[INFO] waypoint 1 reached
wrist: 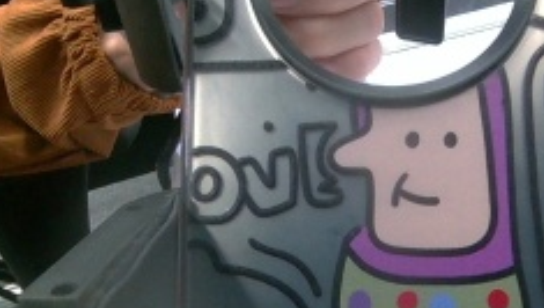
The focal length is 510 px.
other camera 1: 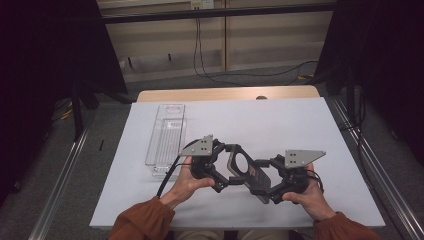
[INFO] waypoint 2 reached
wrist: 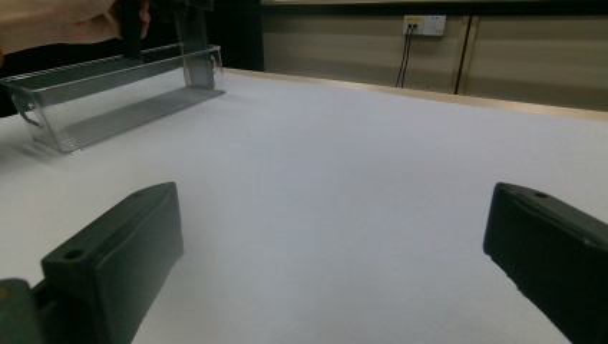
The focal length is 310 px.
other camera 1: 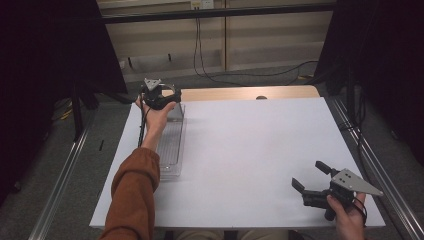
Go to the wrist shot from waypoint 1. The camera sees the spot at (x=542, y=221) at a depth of 0.07m.
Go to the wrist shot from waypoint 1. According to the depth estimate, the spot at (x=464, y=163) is 0.08m from the camera.
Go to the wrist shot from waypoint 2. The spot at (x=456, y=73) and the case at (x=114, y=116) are 1.44m apart.
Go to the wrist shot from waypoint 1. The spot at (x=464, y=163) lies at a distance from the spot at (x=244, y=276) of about 0.04m.
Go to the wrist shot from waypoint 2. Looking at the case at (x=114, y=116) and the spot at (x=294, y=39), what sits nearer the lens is the case at (x=114, y=116).
